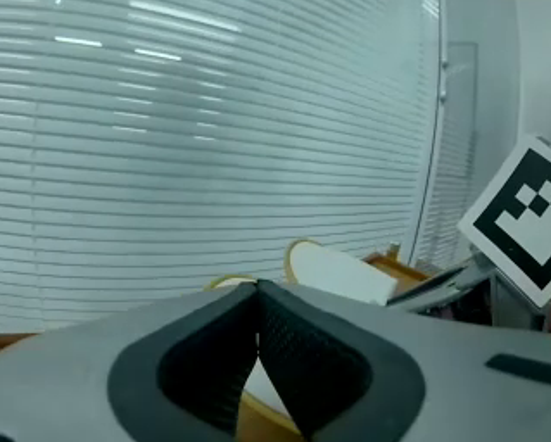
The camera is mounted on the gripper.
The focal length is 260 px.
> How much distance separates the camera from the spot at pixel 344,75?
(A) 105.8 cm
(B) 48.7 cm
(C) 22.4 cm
B
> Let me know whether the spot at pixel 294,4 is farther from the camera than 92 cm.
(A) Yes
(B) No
B
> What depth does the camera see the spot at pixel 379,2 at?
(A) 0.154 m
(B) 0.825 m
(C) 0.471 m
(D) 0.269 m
C
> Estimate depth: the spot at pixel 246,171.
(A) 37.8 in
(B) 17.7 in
B
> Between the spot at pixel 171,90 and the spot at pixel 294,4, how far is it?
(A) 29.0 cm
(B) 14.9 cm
A
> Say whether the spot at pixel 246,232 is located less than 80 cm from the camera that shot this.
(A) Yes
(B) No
A
